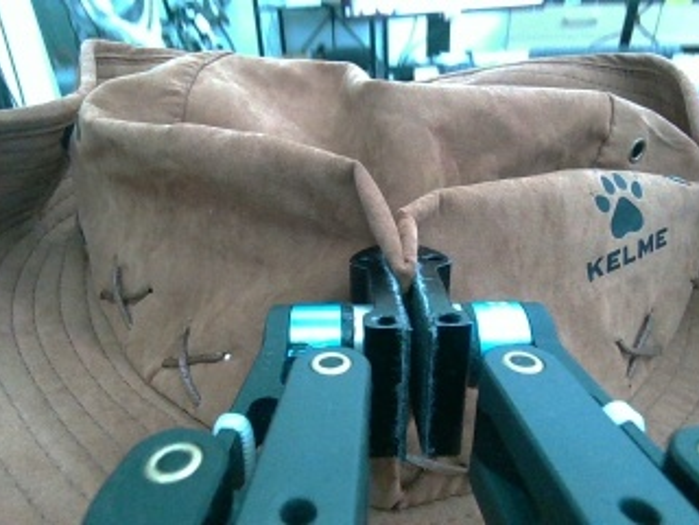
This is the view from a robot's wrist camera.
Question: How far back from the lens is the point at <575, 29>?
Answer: 2132 millimetres

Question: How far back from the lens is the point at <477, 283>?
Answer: 152 millimetres

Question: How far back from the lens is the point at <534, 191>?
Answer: 160 millimetres

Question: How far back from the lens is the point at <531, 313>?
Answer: 85 millimetres

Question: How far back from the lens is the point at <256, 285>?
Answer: 161 millimetres

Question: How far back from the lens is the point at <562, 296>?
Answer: 167 millimetres

